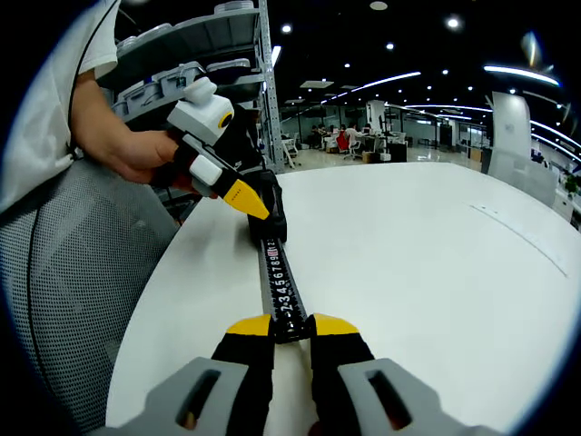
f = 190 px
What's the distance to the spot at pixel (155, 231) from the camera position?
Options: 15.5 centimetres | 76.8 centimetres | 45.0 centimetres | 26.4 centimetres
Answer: 26.4 centimetres
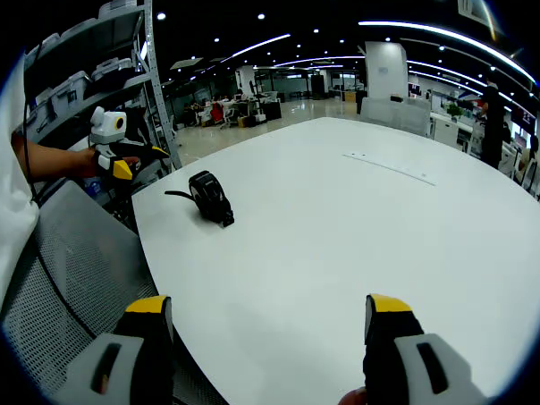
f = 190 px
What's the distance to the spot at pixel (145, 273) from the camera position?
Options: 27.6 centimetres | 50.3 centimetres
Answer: 27.6 centimetres
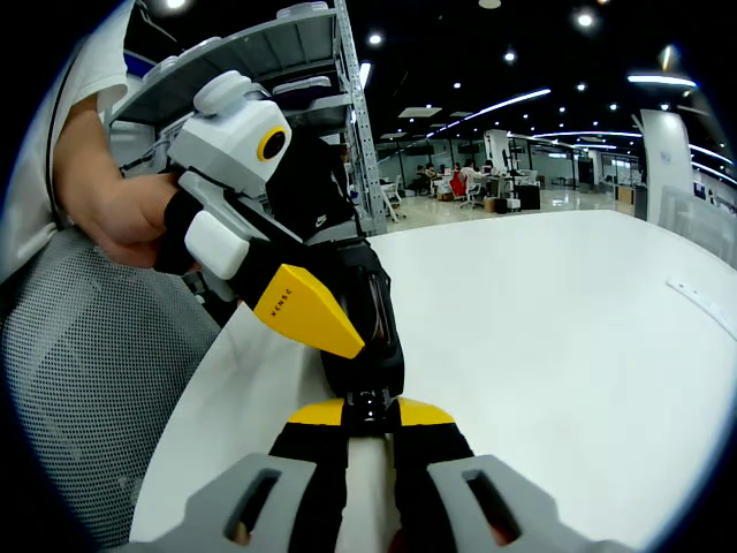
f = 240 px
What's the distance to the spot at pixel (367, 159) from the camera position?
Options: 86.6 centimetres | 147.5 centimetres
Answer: 86.6 centimetres
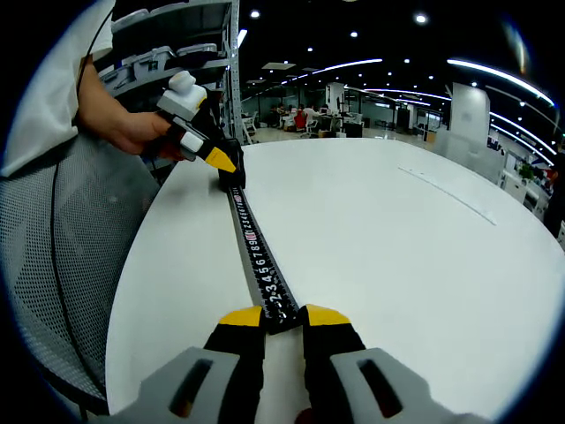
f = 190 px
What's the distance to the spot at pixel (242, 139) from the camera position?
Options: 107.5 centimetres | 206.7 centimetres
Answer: 107.5 centimetres
